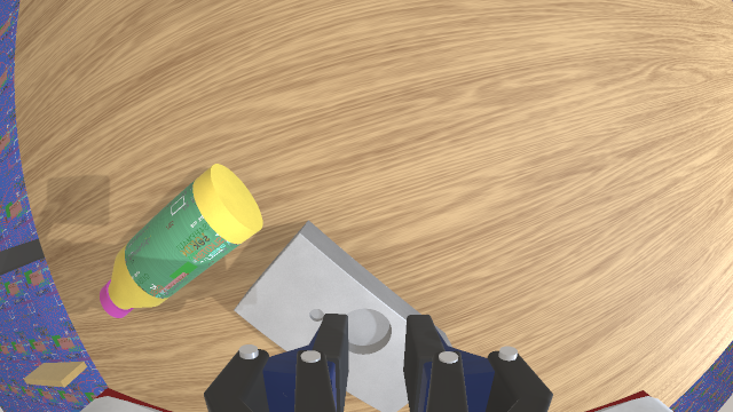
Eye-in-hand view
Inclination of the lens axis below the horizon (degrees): 81°
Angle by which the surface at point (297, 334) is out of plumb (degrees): 90°
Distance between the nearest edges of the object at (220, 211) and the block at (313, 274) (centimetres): 1.9 cm
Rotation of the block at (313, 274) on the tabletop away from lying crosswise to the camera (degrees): 42°
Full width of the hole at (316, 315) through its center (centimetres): 0.9 cm
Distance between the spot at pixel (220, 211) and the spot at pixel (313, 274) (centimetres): 6.4 cm
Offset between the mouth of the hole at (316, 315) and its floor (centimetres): 0.3 cm
